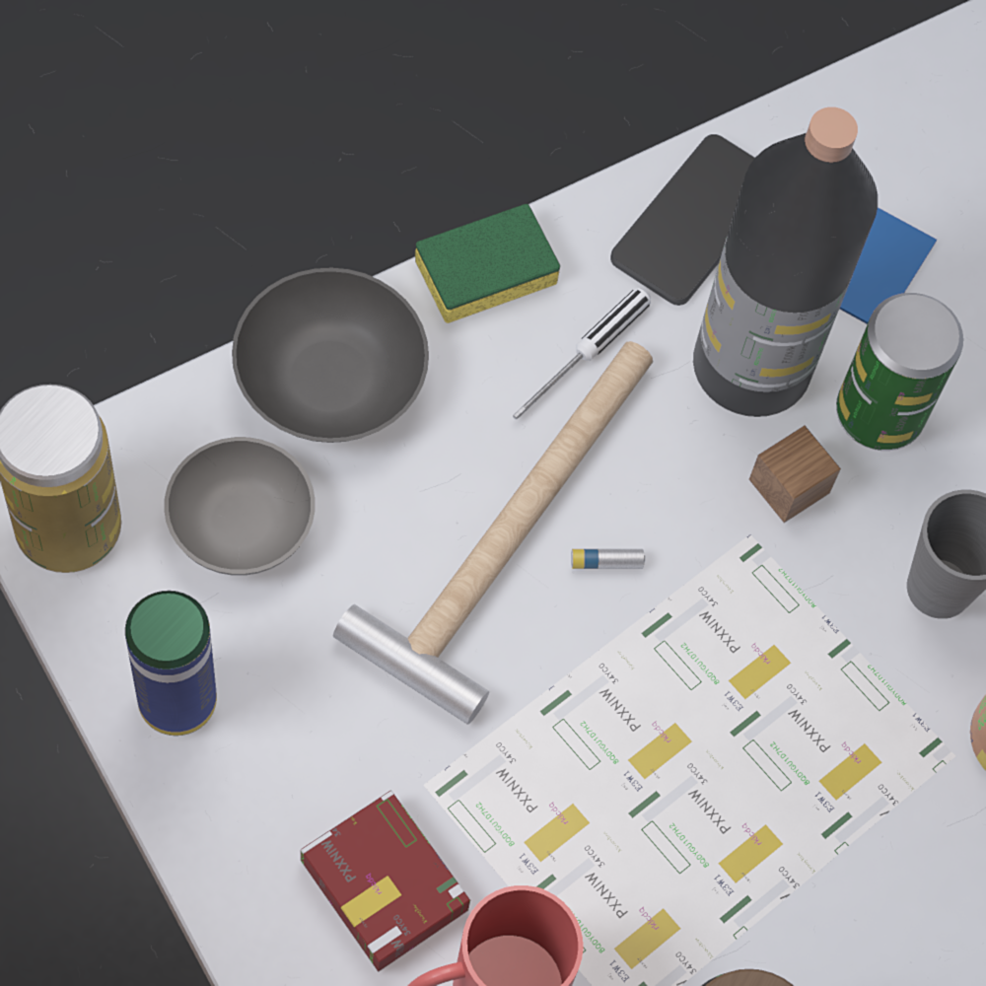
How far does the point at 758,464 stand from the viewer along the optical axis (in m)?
1.74

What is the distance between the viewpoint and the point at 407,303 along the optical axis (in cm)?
177.0

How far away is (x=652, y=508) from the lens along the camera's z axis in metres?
1.76

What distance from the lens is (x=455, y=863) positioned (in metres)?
1.64

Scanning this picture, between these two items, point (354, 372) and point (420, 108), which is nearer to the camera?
point (354, 372)

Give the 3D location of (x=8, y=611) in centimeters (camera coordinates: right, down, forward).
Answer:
(-46.3, 11.4, 237.5)

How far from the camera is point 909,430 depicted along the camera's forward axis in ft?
5.77

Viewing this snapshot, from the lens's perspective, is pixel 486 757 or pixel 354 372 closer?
pixel 486 757

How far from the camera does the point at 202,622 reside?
155.6 cm

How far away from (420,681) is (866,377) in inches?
14.66

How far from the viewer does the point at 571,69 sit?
2679 millimetres

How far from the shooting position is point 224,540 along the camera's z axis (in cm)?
172.1

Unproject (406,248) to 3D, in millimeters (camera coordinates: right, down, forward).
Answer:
(-89, -252, 2572)

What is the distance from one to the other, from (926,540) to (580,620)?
9.57 inches

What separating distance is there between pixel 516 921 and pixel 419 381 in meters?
0.39

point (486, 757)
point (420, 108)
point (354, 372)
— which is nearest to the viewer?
point (486, 757)

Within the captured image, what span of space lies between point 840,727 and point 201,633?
44.9 centimetres
